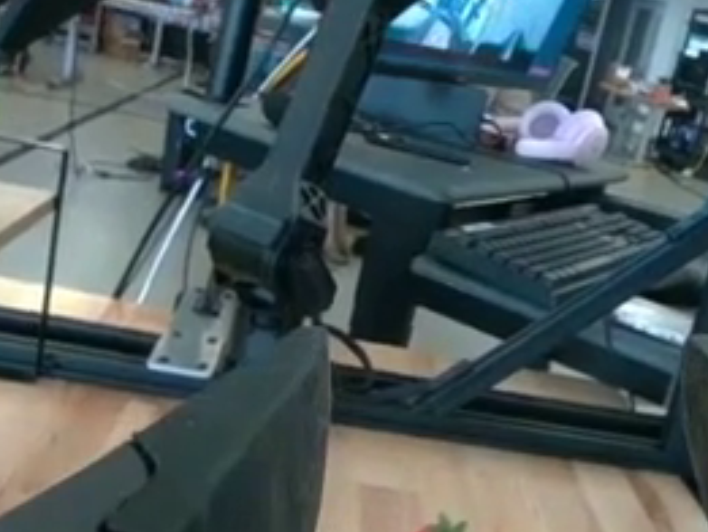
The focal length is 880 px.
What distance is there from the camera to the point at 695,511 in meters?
0.676

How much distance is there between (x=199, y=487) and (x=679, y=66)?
14.495ft

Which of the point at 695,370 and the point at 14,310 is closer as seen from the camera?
the point at 695,370

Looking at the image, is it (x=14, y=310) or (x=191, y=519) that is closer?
(x=191, y=519)

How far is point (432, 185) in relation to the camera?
986 mm

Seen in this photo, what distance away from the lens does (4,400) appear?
2.120ft

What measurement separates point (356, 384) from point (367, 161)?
14.31 inches

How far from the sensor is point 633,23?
4087 mm

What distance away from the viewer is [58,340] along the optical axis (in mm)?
729

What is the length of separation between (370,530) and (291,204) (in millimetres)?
238

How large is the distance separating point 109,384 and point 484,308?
15.20 inches

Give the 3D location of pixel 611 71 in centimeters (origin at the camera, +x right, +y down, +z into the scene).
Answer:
(126.0, -94.6, 414.5)

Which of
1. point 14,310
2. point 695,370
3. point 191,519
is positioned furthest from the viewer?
point 14,310

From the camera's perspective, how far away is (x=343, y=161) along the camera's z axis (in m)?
1.008

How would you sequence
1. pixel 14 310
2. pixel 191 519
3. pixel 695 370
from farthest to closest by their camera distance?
pixel 14 310
pixel 695 370
pixel 191 519

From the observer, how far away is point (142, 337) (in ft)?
2.438

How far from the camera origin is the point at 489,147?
1.266 meters

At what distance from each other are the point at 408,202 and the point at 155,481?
2.931 feet

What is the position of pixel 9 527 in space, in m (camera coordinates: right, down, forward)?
(-0.024, 0.018, 0.065)

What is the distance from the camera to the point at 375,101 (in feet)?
4.038

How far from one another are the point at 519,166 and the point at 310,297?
23.24 inches

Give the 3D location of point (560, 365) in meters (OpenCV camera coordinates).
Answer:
(0.206, 0.097, 0.863)
